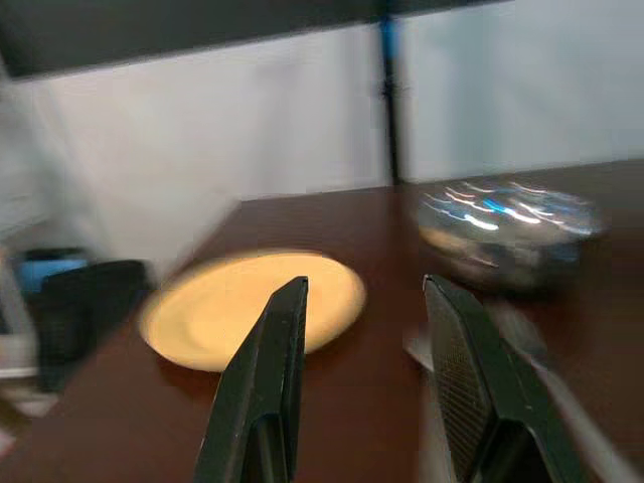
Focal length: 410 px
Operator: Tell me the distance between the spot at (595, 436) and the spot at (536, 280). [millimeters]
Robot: 134 millimetres
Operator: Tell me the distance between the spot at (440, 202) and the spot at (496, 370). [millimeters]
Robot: 371 millimetres
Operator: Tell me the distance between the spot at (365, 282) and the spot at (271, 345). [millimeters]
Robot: 349 millimetres
